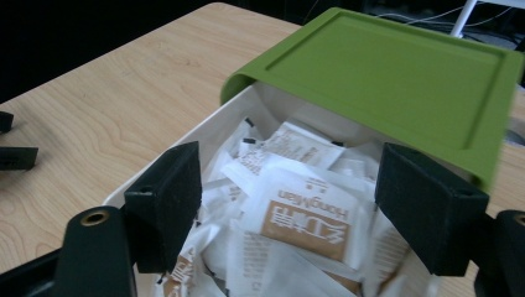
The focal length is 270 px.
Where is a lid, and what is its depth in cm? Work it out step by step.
Location: (420, 83)
Edges: (275, 45), (505, 122)
Size in pixels = sqrt((505 - 275)**2 + (122 - 45)**2) = 243 px
Physical size ~ 13.7 cm
Distance = focal length * physical size / size in pixels = 270 * 13.7 / 243 = 15.2 cm
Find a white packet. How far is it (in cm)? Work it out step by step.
Location: (311, 202)
Edges: (255, 187), (368, 228)
Size in pixels = sqrt((368 - 255)**2 + (228 - 187)**2) = 120 px
Physical size ~ 6.4 cm
Distance = focal length * physical size / size in pixels = 270 * 6.4 / 120 = 14.4 cm
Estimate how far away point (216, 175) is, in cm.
17.3
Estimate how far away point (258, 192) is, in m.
0.15
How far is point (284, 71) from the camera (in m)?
0.17
